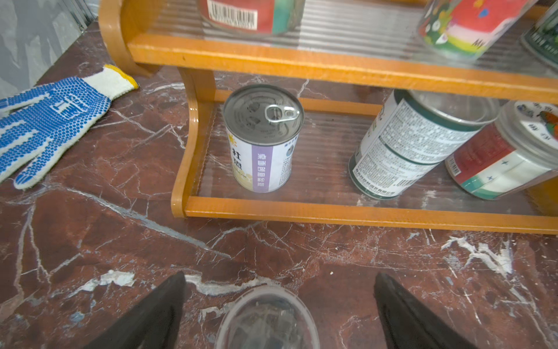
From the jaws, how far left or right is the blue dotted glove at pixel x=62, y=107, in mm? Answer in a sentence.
The off-center distance of the blue dotted glove at pixel x=62, y=107 from the gripper centerline is 306 millimeters left.

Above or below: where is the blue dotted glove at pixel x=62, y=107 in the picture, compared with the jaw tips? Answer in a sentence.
The blue dotted glove at pixel x=62, y=107 appears above the jaw tips in the picture.

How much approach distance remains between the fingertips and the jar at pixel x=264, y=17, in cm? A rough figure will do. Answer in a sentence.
Looking down the gripper's axis, the fingertips are behind the jar at pixel x=264, y=17 by 9 centimeters.

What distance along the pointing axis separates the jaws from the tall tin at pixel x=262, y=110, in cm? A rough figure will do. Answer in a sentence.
Only counting the approach direction, the tall tin at pixel x=262, y=110 is forward of the fingertip plane by 13 centimeters.

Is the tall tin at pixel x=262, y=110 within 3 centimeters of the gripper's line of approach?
no

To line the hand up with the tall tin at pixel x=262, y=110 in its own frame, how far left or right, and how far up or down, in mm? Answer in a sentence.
To center the tall tin at pixel x=262, y=110 on the tool axis, the gripper moves 14 millimeters left and 54 millimeters up.

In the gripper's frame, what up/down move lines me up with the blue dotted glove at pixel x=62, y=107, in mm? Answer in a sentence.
For the arm to point straight at the blue dotted glove at pixel x=62, y=107, its up/down shift in the gripper's own frame is 41 millimeters up.

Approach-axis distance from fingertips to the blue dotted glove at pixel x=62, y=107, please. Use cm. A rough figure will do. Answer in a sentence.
The along-axis distance from the fingertips to the blue dotted glove at pixel x=62, y=107 works out to 23 centimeters.

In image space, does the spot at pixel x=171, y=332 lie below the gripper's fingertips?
Yes.

